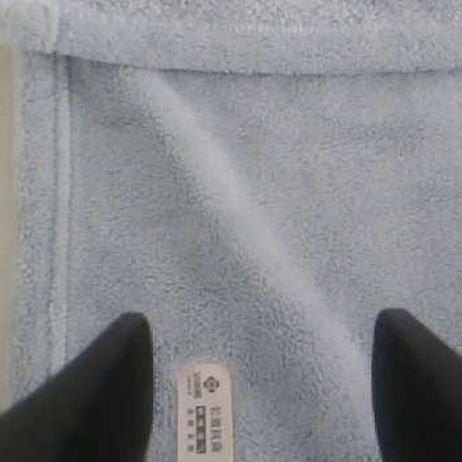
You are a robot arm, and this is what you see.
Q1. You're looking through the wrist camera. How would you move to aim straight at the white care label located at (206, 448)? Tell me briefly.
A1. Move the gripper 0.024 m left and 0.095 m down.

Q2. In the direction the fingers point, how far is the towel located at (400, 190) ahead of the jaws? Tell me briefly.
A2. Something like 0.155 m.

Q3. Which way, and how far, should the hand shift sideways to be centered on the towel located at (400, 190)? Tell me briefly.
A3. Estimate: 0.054 m right.

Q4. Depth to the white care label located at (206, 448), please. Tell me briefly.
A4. Close to 0.242 m.

